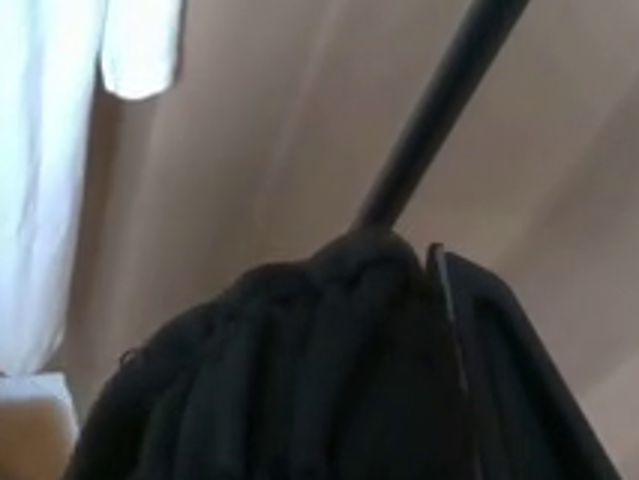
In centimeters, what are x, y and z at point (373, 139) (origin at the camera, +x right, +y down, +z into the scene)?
(4.2, -7.6, 75.9)

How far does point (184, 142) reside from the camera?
83.2 centimetres

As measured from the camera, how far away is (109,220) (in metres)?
0.88

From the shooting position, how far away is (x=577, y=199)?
2.294ft

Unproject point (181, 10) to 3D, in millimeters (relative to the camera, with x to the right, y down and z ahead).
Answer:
(-96, -159, 697)

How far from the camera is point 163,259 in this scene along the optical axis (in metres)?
0.96

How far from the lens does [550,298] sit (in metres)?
0.76

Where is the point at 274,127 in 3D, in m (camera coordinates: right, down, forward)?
(-0.039, -0.096, 0.857)

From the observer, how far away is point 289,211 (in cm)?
90.0

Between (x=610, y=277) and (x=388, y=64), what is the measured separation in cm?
22.5

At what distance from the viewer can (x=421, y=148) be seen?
1.439ft

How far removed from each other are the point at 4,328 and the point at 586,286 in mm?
546

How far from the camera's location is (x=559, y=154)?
68.7 centimetres

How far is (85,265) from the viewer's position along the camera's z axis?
3.045 feet
